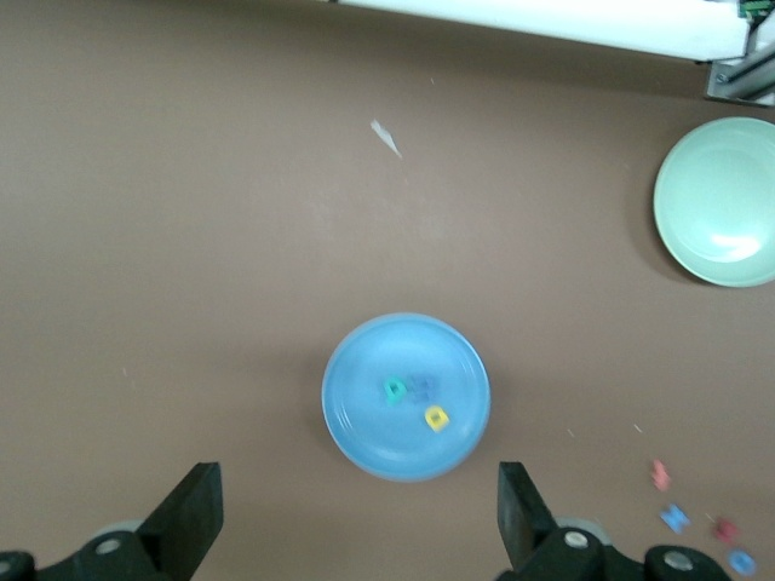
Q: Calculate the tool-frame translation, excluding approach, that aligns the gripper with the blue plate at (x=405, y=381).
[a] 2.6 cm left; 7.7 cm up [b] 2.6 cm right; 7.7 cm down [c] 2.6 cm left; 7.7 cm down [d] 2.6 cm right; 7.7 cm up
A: b
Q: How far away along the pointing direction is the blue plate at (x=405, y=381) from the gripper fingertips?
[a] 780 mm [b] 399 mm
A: b
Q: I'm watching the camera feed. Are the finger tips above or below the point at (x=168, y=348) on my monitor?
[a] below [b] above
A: a
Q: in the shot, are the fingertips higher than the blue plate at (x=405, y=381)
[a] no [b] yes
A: a
